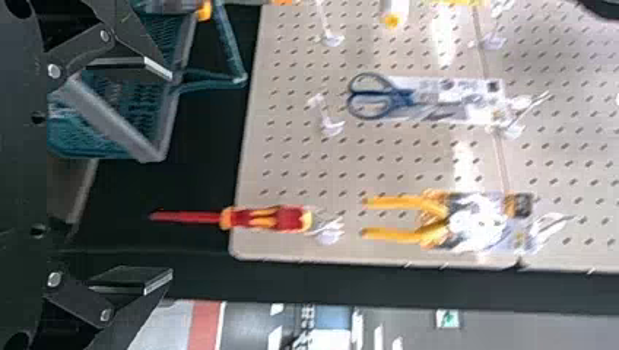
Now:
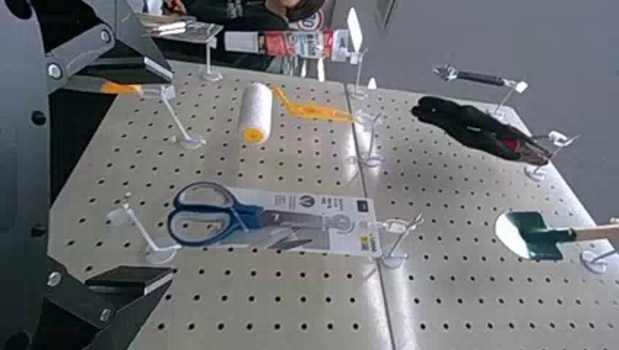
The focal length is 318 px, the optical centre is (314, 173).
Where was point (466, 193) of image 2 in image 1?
[590, 70]
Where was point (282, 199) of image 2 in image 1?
[425, 83]
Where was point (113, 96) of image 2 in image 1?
[255, 3]
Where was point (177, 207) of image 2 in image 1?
[353, 93]
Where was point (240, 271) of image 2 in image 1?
[389, 140]
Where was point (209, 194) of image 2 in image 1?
[372, 82]
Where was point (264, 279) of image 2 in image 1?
[407, 146]
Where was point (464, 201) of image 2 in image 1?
[586, 79]
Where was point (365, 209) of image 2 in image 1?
[495, 89]
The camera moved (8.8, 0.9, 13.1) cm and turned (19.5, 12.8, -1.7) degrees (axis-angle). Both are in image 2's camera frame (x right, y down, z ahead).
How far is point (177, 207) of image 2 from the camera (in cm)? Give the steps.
In image 1: (353, 93)
Lens distortion: small
Without the rotation = (353, 93) rotated by (-19.5, -12.8, 1.7) degrees = (282, 204)
Shift in x = 282 - 177 = 105 px
Pixels from centre = 282 - 314 = -32 px
Depth = (focal length · move right - pixels from centre · move ahead) / shift = (318 · 8.8 - (-32) · 13.1) / 105 = (2798.4 - (-419.2)) / 105 = 3217.6 / 105 = 30.6 cm
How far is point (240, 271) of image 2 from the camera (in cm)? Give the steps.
In image 1: (389, 140)
Lens distortion: small
Without the rotation = (389, 140) rotated by (-19.5, -12.8, 1.7) degrees = (316, 251)
Shift in x = 316 - 240 = 76 px
Pixels from centre = 316 - 314 = 2 px
Depth = (focal length · move right - pixels from centre · move ahead) / shift = (318 · 8.8 - 2 · 13.1) / 76 = (2798.4 - 26.2) / 76 = 2772.2 / 76 = 36.5 cm
